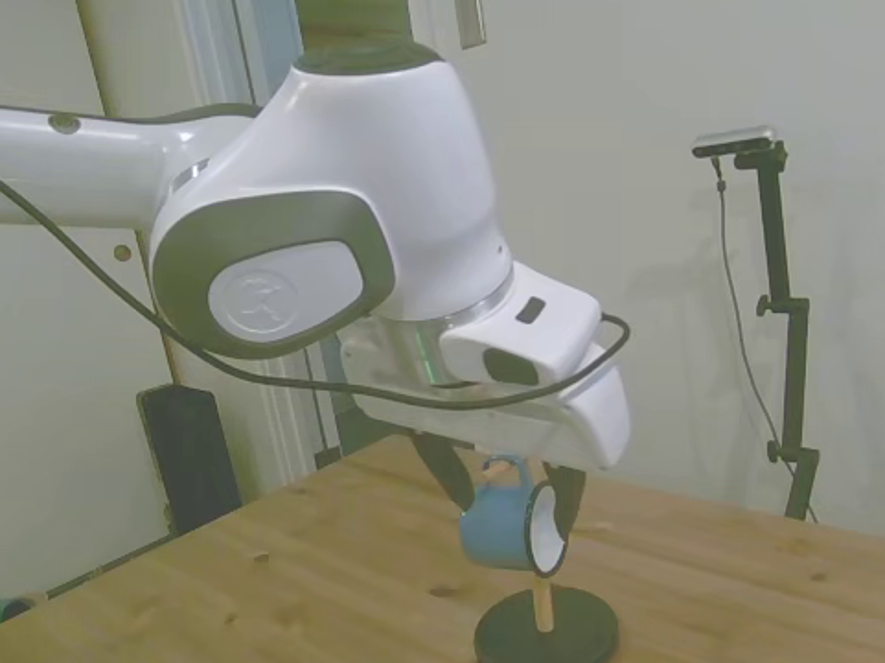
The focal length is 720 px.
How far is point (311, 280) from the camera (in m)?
0.338
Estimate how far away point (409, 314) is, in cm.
39.2
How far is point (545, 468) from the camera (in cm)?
48.2
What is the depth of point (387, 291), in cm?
36.4
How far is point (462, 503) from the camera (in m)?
0.563
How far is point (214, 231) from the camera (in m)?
0.321
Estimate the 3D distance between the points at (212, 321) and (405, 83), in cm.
14.1
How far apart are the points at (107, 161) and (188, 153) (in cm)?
5.1
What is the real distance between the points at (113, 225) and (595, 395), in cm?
29.4
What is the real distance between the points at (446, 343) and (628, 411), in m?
0.125
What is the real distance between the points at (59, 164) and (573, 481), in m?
0.359
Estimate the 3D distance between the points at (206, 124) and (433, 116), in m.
0.157
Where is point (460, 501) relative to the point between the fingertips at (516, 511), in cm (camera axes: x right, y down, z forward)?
-4.3, -0.6, 0.7
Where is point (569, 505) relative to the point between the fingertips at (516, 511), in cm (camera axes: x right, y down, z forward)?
3.7, -1.4, -4.8
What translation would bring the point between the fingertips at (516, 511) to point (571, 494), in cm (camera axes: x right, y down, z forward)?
3.7, -2.3, -5.2
